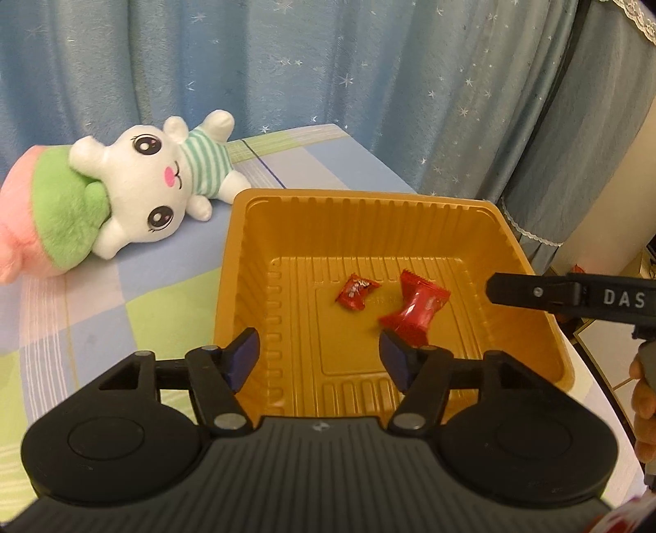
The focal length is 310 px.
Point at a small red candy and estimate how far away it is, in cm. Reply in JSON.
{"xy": [356, 290], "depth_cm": 26.7}
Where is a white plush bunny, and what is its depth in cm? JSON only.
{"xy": [160, 181], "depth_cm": 25.8}
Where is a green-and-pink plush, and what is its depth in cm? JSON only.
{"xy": [62, 222], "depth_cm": 20.2}
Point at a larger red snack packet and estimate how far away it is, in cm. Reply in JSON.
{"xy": [416, 314], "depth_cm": 24.1}
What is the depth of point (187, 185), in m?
0.288
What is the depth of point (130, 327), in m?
0.236
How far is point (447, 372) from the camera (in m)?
0.082
